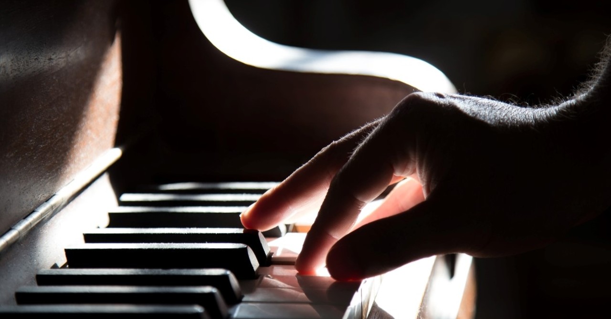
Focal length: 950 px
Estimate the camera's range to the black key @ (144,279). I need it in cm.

Roughly 43.4 cm.

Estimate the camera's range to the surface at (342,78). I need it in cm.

Roughly 59.9 cm.

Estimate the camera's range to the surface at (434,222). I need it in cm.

Roughly 44.1 cm.

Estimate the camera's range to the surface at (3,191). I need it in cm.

Roughly 44.5 cm.

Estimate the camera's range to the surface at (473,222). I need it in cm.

Roughly 44.7 cm.

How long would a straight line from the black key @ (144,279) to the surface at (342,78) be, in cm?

roughly 21.8 cm

